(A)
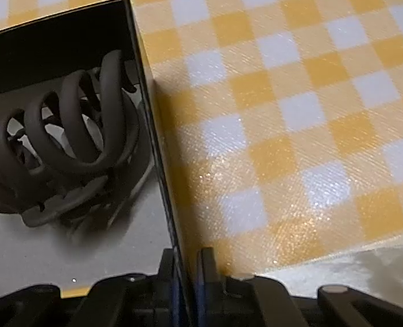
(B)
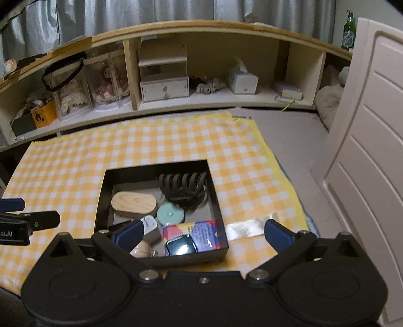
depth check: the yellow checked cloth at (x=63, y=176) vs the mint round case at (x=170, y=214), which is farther the yellow checked cloth
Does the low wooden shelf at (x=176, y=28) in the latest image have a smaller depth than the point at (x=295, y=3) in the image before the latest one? no
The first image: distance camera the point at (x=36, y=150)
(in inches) 6.1 in
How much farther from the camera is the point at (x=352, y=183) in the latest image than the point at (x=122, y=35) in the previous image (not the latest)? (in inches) 5.4 in
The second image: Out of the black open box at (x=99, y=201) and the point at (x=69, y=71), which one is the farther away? the point at (x=69, y=71)
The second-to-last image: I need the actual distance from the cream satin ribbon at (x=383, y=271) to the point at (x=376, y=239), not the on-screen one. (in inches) 0.6 in
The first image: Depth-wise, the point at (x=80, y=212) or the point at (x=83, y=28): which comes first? the point at (x=83, y=28)
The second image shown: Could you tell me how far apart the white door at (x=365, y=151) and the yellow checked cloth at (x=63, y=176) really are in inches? 27.1 in
